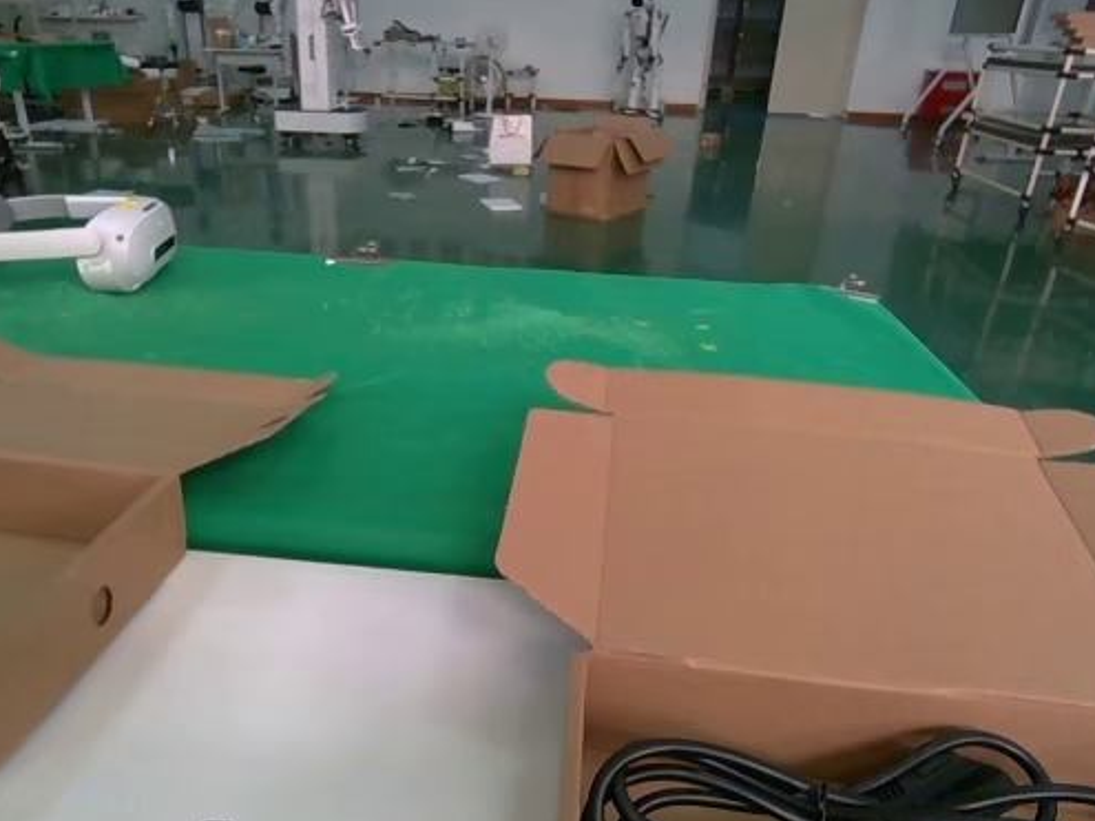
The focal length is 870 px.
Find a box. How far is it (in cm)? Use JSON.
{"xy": [602, 162], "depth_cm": 333.2}
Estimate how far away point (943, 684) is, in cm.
33.0
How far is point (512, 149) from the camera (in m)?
4.25
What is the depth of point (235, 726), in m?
0.38
